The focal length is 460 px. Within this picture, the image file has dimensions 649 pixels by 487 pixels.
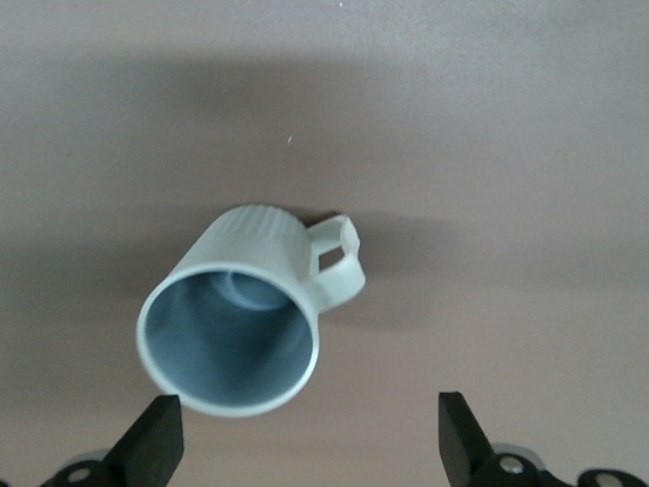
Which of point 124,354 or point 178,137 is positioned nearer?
point 178,137

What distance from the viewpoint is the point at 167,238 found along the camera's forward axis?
296 millimetres

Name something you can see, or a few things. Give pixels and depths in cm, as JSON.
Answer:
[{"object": "cup", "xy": [239, 318], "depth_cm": 29.9}]

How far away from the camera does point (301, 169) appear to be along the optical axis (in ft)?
0.91

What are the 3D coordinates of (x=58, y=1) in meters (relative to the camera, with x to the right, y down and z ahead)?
(-0.143, -0.130, 0.246)

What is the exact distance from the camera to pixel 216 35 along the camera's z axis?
9.80 inches

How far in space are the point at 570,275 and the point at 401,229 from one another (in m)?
0.12

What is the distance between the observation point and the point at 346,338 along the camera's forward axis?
0.32m

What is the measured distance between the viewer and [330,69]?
0.832 feet

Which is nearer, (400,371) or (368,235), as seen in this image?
(368,235)

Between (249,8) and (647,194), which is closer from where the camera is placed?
(249,8)

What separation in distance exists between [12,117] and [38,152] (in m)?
0.02

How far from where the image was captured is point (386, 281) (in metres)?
0.30

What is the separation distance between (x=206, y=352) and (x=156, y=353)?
34mm

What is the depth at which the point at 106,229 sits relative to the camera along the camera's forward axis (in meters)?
0.29

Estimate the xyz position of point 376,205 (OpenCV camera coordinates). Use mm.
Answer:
(33, -24, 283)

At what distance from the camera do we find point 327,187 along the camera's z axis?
0.28m

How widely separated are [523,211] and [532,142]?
4.3cm
